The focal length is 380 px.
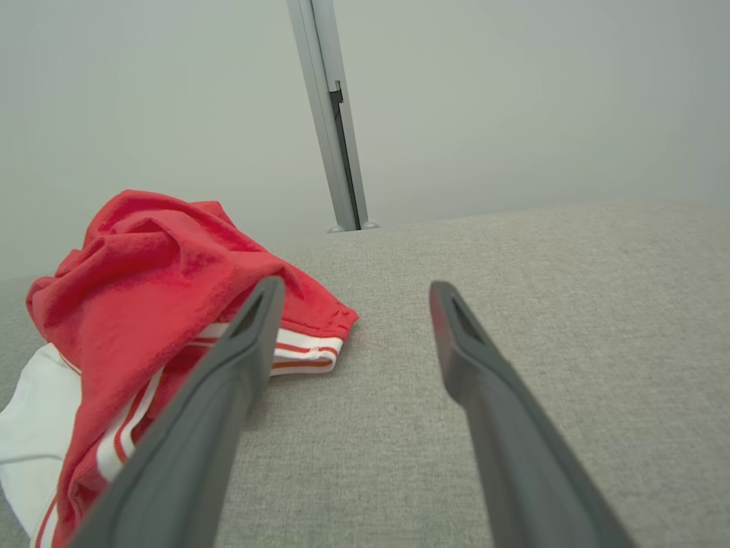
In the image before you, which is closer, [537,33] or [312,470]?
[312,470]

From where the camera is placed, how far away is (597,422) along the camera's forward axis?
18.4 cm

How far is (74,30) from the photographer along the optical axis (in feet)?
1.95

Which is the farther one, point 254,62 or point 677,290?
point 254,62

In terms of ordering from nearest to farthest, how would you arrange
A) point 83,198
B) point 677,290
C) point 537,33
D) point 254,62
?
point 677,290 < point 537,33 < point 254,62 < point 83,198

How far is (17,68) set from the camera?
630mm

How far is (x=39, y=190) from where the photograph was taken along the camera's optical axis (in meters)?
0.75

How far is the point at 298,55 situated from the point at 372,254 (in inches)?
16.40

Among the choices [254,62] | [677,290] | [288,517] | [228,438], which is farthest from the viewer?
[254,62]

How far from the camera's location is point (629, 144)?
605 millimetres

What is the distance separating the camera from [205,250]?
7.85 inches

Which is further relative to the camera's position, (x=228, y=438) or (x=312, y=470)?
(x=312, y=470)

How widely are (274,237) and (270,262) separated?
553 mm

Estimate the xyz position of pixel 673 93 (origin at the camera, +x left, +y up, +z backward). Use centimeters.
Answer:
(-47.9, 28.0, -55.9)

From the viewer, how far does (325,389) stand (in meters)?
0.23

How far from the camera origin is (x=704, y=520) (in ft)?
0.47

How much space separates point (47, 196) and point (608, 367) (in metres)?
1.00

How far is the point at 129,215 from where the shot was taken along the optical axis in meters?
0.24

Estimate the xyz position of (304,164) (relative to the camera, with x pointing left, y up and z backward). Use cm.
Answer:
(11.1, 20.1, -67.9)

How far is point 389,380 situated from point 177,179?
26.21 inches

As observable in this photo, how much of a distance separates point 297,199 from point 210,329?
0.55m

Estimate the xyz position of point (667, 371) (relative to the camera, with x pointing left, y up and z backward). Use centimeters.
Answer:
(-16.7, -5.3, -20.2)

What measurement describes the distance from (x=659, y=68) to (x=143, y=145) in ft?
2.88
